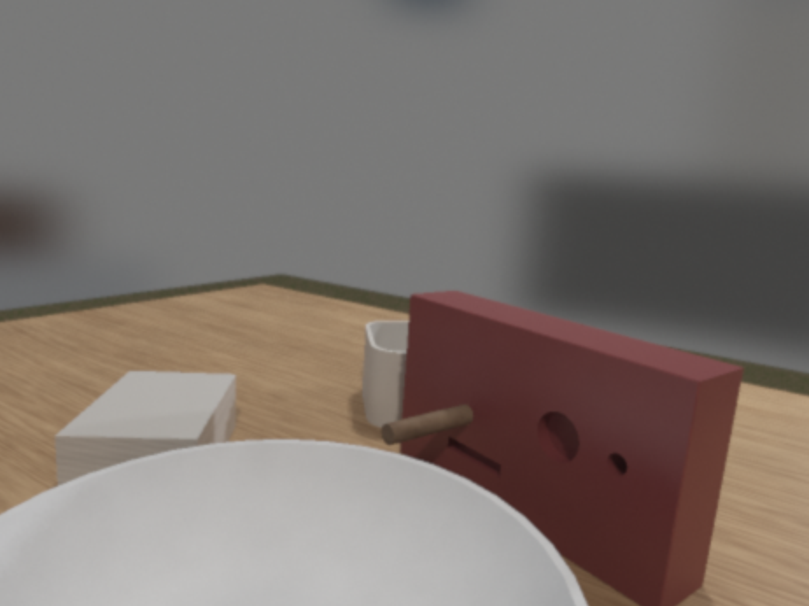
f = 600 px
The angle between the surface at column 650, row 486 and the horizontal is 90 degrees.
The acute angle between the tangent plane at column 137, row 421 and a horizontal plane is 0 degrees.
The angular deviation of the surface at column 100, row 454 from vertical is 0 degrees.
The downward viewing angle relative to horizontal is 12 degrees.
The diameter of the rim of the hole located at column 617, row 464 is 0.008 m.
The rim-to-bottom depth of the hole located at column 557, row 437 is 0.007 m.
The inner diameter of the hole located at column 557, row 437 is 0.020 m.
